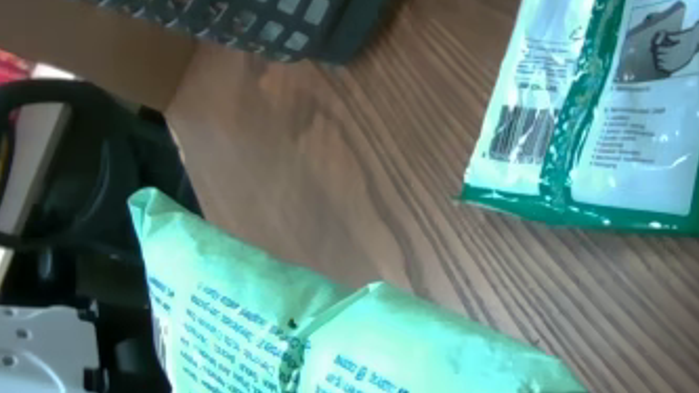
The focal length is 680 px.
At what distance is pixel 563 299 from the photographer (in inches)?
13.07

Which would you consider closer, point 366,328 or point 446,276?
point 366,328

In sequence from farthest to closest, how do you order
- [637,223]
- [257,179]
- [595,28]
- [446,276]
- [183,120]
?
[183,120], [257,179], [446,276], [595,28], [637,223]

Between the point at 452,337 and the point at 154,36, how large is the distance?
2.688 feet

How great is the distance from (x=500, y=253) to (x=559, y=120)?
79mm

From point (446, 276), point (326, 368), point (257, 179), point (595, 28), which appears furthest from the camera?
point (257, 179)

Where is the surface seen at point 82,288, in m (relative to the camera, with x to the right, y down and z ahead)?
(-0.898, 0.318, 2.363)

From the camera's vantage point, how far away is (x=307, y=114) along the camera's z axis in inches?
23.47

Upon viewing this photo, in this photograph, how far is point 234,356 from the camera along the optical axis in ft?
0.336

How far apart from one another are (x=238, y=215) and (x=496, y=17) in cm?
32.7

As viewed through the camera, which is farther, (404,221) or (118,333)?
(404,221)

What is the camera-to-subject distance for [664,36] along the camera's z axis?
312mm

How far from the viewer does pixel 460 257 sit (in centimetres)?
39.9

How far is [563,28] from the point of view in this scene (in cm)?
36.4

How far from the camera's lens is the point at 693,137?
28.7cm

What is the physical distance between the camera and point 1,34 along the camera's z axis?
778 mm

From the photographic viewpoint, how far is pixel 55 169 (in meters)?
1.972

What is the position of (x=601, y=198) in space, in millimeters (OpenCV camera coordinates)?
(120, 1, 316)

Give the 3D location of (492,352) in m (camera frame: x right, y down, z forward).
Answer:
(0.017, 0.018, 0.077)

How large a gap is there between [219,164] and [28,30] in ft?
0.867

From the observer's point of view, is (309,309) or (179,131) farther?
(179,131)

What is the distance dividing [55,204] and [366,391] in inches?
83.14

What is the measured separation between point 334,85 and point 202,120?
0.887 ft
